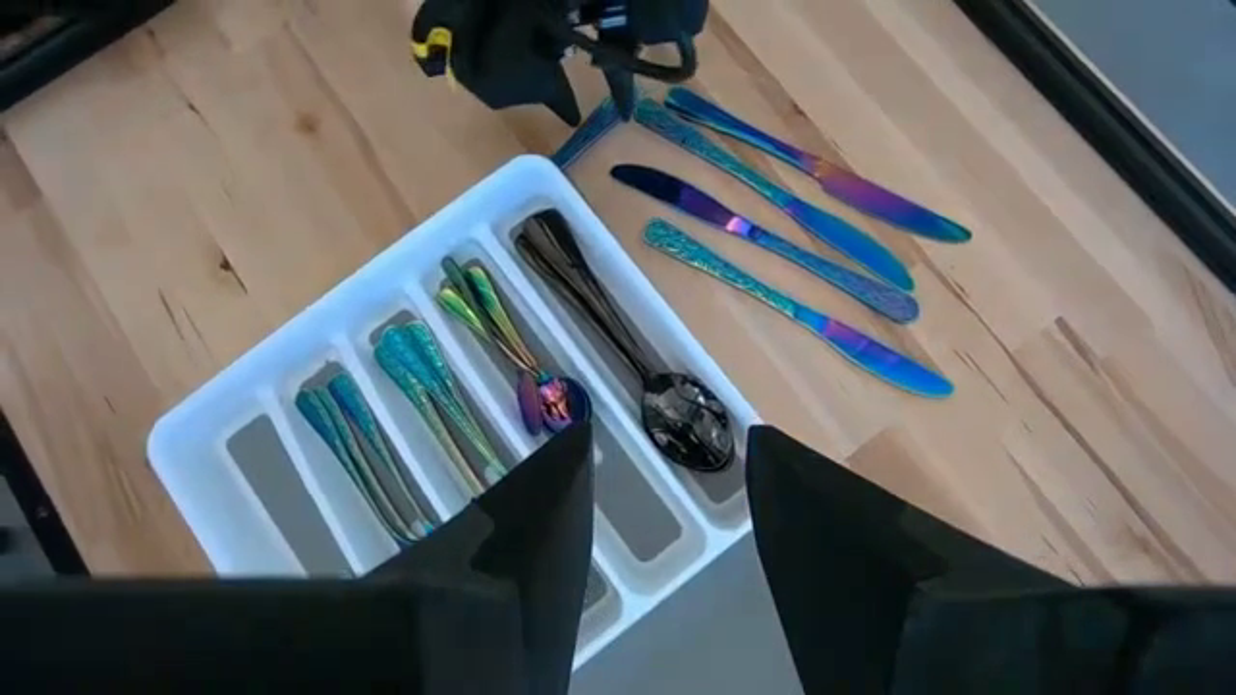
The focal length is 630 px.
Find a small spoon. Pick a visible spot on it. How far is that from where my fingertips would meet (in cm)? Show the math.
Where the fingertips would meet: pixel (676, 451), depth ≈ 10.9 cm
Small spoon: pixel (684, 414), depth ≈ 39.0 cm
Ahead = object depth − fingertip depth = 39.0 − 10.9 = 28.1 cm
Right of the fingertips ≈ 3.3 cm
Down from the fingertips ≈ 2.5 cm
Straight-line distance = √(ahead² + right² + down²) = √(28.1² + 3.3² + 2.5²) = 28.4 cm
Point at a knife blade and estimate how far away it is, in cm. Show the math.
Pixel: (646, 180)
Opposite edges: (622, 166), (916, 315)
Apparent size = √((916 − 622)² + (315 − 166)²) = 330 px
Real size ≈ 22.4 cm
Depth = focal length × real size ÷ apparent size = 630 × 22.4 ÷ 330 = 42.8 cm
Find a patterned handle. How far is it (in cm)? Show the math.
Pixel: (870, 290)
Opposite edges: (746, 237), (916, 314)
Apparent size = √((916 − 746)² + (314 − 237)²) = 187 px
Real size ≈ 12.4 cm
Depth = focal length × real size ÷ apparent size = 630 × 12.4 ÷ 187 = 41.8 cm
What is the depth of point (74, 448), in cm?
42.7
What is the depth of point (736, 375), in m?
0.417
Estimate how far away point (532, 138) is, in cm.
45.0
